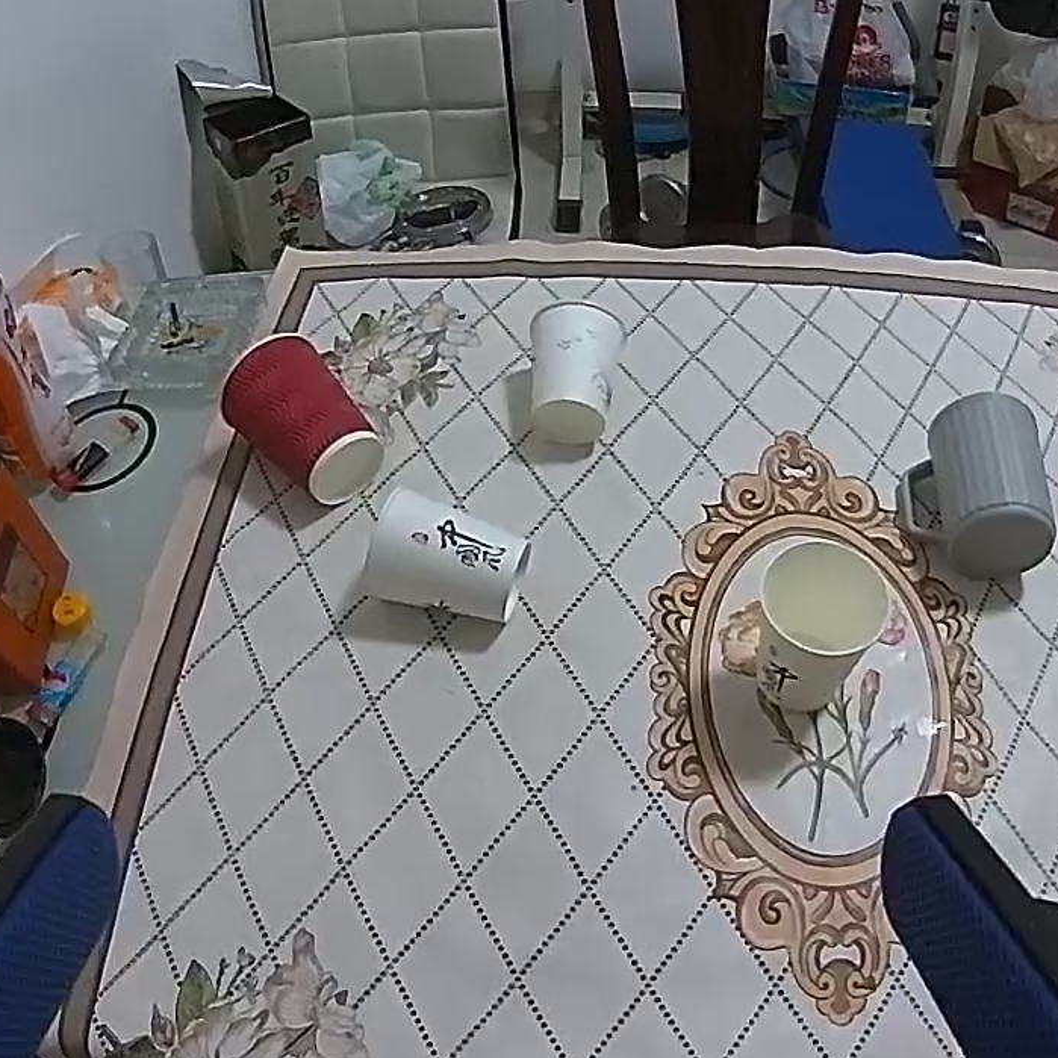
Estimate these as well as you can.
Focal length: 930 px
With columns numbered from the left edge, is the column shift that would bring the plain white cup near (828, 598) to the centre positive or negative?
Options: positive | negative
negative
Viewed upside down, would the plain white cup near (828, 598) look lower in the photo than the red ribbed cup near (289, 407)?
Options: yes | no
no
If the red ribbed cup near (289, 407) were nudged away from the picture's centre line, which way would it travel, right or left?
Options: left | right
left
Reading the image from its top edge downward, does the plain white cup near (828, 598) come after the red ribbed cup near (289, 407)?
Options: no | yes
yes
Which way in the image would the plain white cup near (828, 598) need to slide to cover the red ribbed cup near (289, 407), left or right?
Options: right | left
left
